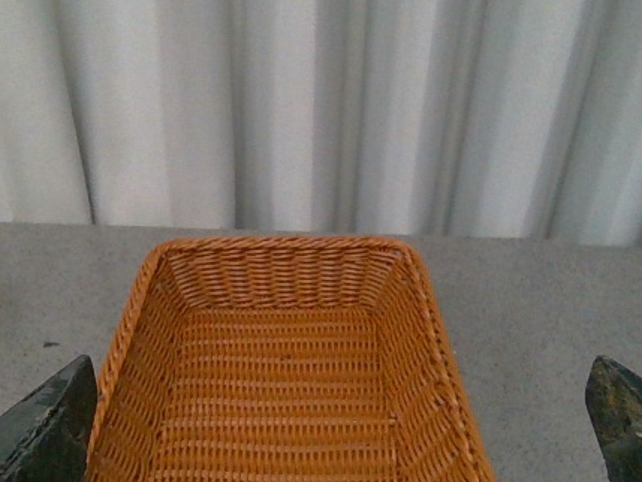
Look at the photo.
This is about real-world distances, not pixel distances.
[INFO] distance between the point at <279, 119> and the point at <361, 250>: 19.1cm
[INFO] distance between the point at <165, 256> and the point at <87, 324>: 10.1cm
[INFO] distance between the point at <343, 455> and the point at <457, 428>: 8.9cm
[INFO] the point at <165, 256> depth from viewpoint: 53.2cm
